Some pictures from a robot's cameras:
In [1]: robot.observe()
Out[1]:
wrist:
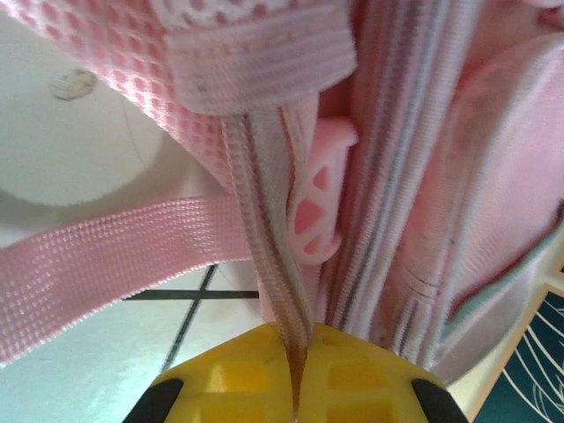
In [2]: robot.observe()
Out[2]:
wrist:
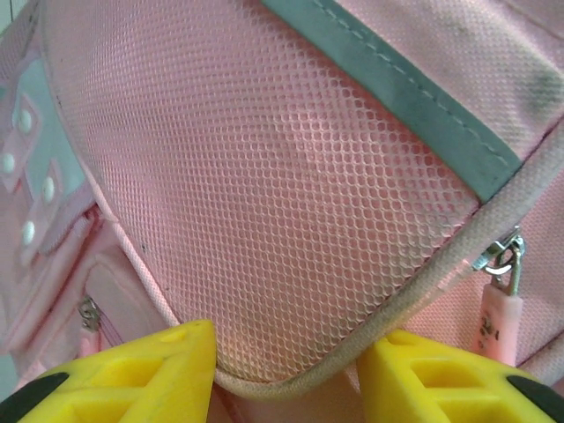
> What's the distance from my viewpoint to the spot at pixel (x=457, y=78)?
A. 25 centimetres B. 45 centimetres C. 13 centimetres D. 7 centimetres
D
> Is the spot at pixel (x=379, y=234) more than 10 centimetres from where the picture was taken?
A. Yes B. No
B
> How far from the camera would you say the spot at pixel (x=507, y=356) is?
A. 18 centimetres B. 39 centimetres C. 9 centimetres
C
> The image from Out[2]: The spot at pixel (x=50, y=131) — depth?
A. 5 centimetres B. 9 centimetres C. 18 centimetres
C
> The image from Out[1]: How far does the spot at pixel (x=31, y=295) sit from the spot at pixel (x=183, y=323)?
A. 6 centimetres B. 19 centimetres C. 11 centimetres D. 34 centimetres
A
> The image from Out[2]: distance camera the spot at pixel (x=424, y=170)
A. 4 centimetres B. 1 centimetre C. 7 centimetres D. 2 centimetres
C
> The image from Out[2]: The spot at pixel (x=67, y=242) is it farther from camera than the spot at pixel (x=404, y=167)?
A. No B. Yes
B
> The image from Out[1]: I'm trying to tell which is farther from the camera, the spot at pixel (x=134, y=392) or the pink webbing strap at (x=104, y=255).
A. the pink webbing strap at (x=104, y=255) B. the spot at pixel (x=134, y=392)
B
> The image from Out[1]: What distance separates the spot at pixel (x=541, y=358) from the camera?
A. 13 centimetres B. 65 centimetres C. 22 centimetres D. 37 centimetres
B
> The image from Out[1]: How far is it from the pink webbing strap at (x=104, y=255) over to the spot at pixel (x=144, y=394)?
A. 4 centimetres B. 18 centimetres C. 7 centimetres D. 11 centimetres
A
